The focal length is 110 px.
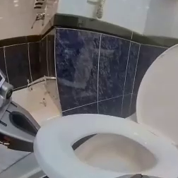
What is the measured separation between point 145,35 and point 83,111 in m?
0.67

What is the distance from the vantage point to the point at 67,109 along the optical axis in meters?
0.65

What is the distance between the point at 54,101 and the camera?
0.76 m

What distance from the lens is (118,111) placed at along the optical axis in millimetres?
861

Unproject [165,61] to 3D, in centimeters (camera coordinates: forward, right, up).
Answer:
(41.1, 31.9, 14.9)

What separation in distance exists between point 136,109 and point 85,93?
0.32 meters

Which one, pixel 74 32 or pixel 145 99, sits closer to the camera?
pixel 145 99

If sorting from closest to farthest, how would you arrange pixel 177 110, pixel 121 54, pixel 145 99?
pixel 177 110 < pixel 145 99 < pixel 121 54

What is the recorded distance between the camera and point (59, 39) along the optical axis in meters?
0.53

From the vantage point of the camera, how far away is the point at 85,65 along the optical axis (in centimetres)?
62.4

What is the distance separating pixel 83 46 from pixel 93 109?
38.1cm

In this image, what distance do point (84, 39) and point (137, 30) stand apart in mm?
384

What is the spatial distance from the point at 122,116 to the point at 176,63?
0.66 metres

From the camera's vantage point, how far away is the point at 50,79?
28.69 inches

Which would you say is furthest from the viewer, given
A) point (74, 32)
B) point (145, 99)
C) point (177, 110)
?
point (74, 32)

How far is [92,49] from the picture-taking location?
0.61 metres

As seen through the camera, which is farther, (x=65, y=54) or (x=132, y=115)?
(x=132, y=115)

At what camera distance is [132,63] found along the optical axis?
77.0cm

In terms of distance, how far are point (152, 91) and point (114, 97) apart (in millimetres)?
364

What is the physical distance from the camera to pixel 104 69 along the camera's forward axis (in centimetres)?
68.7

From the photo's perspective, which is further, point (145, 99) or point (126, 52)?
point (126, 52)

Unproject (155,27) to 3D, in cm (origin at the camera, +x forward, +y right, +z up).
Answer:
(62.3, 38.8, 44.5)

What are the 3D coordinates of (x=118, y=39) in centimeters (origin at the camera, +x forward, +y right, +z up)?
(65.8, 15.4, 31.1)
